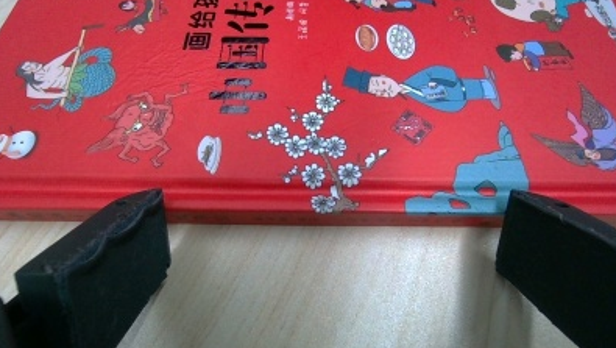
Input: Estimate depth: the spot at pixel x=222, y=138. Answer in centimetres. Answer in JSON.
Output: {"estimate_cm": 9.3}
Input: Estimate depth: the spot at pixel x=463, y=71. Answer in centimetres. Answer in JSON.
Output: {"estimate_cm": 10.5}
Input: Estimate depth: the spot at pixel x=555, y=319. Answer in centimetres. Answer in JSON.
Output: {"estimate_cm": 7.0}
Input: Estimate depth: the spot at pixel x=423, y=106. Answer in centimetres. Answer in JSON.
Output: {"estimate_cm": 9.9}
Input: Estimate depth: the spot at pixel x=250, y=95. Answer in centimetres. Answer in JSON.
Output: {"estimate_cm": 10.0}
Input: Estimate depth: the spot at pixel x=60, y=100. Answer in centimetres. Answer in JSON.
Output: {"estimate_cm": 9.8}
